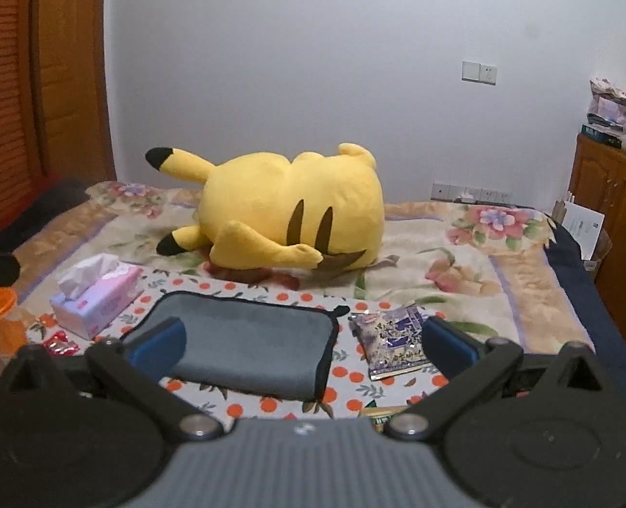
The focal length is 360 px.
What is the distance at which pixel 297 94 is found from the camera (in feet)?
5.266

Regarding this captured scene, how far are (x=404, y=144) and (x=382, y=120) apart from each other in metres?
0.158

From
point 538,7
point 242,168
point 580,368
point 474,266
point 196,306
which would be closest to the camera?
point 580,368

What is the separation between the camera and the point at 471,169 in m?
1.629

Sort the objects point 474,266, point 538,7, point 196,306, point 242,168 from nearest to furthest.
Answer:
point 196,306 < point 242,168 < point 474,266 < point 538,7

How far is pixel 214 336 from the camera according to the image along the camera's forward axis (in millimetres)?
512

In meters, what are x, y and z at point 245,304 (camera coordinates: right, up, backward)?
(-0.115, -0.086, -0.597)

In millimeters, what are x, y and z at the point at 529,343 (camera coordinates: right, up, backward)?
(382, -164, -538)

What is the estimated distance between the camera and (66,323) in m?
0.490

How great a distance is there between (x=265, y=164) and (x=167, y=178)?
145.2 centimetres

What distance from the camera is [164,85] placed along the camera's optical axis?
5.469ft

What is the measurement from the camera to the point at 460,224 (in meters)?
0.919

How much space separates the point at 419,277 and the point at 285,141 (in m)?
1.229

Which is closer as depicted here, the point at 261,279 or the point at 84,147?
the point at 261,279

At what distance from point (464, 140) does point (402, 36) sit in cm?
57.9

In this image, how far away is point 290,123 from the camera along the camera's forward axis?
5.522 feet

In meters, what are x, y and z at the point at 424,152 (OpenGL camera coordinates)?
(0.548, 0.487, -1.636)

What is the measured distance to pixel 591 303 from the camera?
0.626 meters

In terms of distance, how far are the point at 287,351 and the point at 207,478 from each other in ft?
1.515

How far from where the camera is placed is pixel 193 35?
151.5 centimetres

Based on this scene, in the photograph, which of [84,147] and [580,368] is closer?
[580,368]

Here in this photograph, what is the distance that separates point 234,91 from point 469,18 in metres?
1.212

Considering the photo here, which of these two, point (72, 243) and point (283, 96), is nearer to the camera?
point (72, 243)
